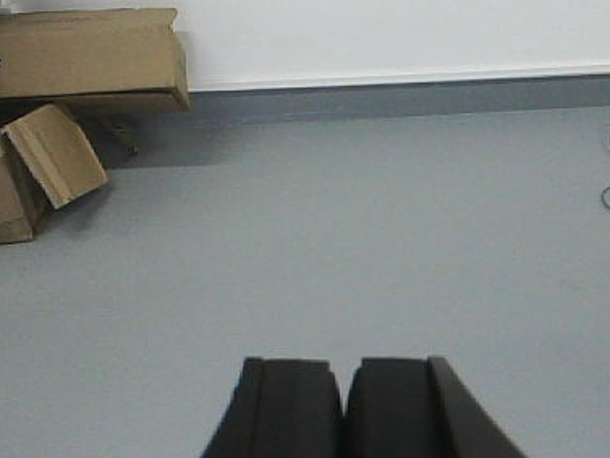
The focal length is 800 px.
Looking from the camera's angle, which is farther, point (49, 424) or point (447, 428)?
point (49, 424)

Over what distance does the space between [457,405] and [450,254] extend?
5.363 feet

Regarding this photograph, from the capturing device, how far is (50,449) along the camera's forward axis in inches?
52.52

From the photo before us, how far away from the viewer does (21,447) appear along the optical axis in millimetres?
1341

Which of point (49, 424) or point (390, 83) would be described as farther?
point (390, 83)

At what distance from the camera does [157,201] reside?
1979 millimetres

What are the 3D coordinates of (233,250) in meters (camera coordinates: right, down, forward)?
(-0.156, 0.046, 1.781)

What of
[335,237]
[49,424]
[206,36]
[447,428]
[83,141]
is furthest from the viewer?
[206,36]

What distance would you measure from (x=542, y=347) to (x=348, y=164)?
2.621ft

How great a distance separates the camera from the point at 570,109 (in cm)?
229.7

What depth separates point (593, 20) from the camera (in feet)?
7.083

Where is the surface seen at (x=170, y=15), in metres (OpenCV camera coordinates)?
(-0.334, -0.534, 2.011)

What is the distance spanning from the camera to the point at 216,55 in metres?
2.203

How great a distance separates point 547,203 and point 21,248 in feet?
3.966

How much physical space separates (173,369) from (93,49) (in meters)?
0.848

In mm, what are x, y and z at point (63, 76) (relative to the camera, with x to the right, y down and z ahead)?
(-562, -357, 1903)

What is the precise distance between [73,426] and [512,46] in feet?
4.983

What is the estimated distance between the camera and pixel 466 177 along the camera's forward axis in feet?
6.563

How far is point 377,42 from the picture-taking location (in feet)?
7.176

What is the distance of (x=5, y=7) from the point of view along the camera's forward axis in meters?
2.096

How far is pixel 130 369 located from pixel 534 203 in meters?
1.001

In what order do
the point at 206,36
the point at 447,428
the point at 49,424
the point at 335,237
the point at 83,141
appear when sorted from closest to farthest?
the point at 447,428
the point at 49,424
the point at 335,237
the point at 83,141
the point at 206,36
